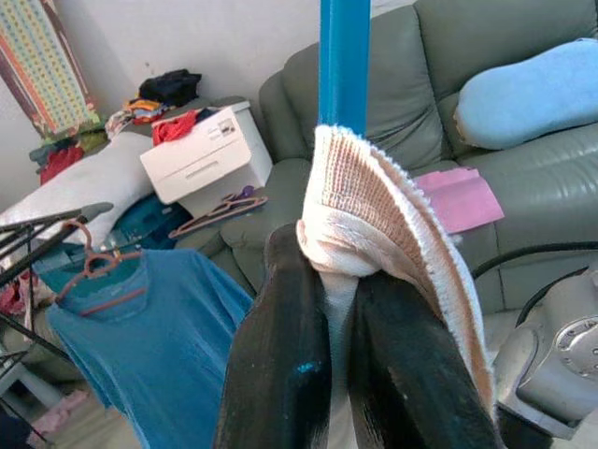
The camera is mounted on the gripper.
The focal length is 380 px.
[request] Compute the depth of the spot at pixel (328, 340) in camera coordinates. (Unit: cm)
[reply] 6.0cm
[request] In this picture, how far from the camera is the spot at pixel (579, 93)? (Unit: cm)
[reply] 106.5cm
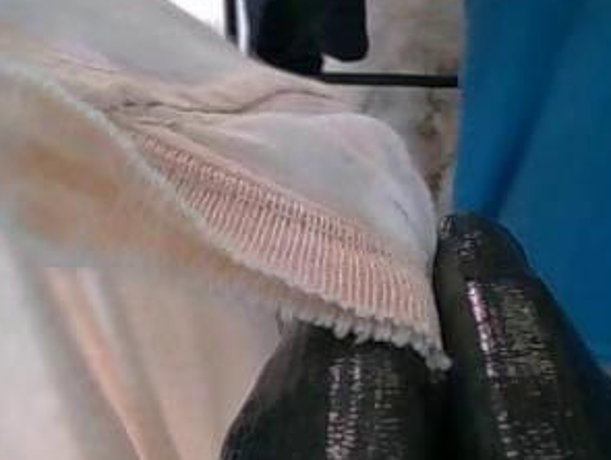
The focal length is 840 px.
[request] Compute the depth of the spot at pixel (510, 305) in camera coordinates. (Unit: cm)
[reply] 6.9cm
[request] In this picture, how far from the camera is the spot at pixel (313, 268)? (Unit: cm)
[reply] 7.3cm
